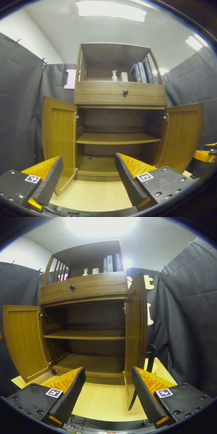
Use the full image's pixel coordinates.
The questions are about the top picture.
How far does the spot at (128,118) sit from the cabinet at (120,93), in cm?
About 48.9 cm apart.
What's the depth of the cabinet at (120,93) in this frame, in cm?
Maybe 58.2 cm.
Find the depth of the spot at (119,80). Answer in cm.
The camera is 99.0 cm from the spot at (119,80).
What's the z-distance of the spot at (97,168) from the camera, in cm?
63.8 cm.
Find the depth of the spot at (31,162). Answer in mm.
About 681 mm.
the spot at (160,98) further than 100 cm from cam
no
